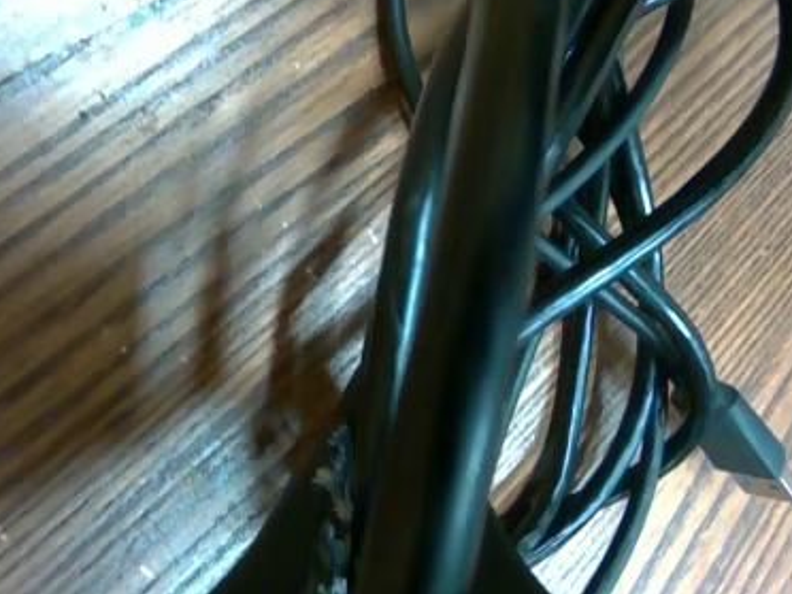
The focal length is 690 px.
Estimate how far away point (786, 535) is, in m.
0.186
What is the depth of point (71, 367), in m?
0.102
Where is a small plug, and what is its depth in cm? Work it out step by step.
Pixel: (741, 446)
Edge pixels: (724, 472), (772, 432)
Size in the image = sqrt((772 - 724)^2 + (472 - 432)^2) = 62 px
Physical size: about 1.5 cm
Distance = focal length * physical size / size in the image = 690 * 1.5 / 62 = 16.7 cm
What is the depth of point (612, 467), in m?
0.148
